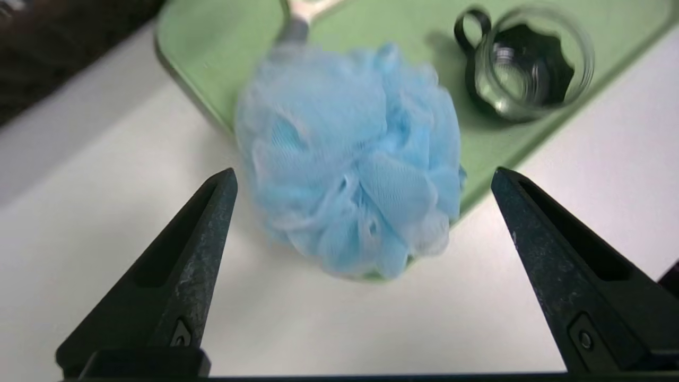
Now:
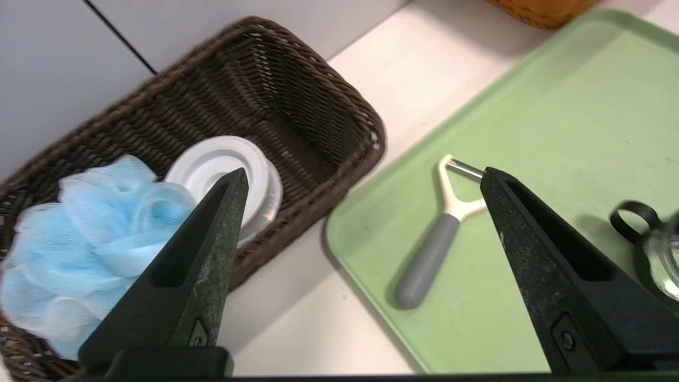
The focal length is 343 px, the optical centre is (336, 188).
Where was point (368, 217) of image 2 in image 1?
[210, 22]
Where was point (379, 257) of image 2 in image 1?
[221, 67]
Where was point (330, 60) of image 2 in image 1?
out of view
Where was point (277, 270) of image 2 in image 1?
[99, 81]
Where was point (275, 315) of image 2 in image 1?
[100, 130]
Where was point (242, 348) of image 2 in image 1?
[60, 166]
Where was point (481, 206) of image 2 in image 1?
[335, 13]
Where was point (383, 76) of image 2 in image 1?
out of view
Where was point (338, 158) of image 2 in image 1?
out of view
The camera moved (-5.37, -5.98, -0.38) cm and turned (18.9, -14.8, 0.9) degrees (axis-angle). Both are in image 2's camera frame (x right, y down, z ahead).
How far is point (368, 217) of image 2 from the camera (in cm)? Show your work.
Match in image 1: (210, 22)
Lens distortion: small
Without the rotation = (210, 22) rotated by (-18.9, 14.8, -0.9) degrees = (310, 153)
Disparity in y = 153 - 217 = -64 px
Pixels from centre = 153 - 188 = -35 px
Depth = (focal length * move down - pixels from centre * move ahead) / disparity = (343 * (-5.98) - (-35) * (-0.38)) / (-64) = (-2051.14 - 13.3) / (-64) = -2064.44 / (-64) = 32.3 cm
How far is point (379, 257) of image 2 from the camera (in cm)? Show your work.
Match in image 1: (221, 67)
Lens distortion: small
Without the rotation = (221, 67) rotated by (-18.9, 14.8, -0.9) degrees = (317, 189)
Disparity in y = 189 - 257 = -68 px
Pixels from centre = 189 - 188 = 1 px
Depth = (focal length * move down - pixels from centre * move ahead) / disparity = (343 * (-5.98) - 1 * (-0.38)) / (-68) = (-2051.14 - (-0.38)) / (-68) = -2050.76 / (-68) = 30.2 cm
